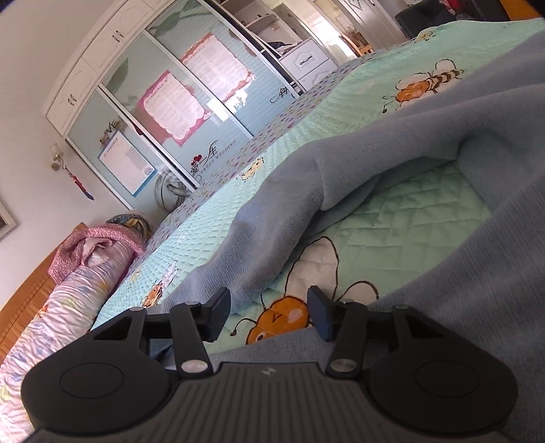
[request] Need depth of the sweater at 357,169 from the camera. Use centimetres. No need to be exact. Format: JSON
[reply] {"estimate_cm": 14}
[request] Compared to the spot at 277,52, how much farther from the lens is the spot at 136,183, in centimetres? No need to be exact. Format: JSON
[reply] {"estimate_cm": 53}
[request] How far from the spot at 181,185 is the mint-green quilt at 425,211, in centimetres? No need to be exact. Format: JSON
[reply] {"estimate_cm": 246}
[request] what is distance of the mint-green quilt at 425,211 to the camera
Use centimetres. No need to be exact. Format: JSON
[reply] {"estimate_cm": 13}
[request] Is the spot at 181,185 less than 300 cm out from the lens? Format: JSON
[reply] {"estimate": true}
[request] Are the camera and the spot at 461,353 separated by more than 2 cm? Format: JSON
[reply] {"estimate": true}
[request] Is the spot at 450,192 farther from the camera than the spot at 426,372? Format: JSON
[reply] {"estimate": true}
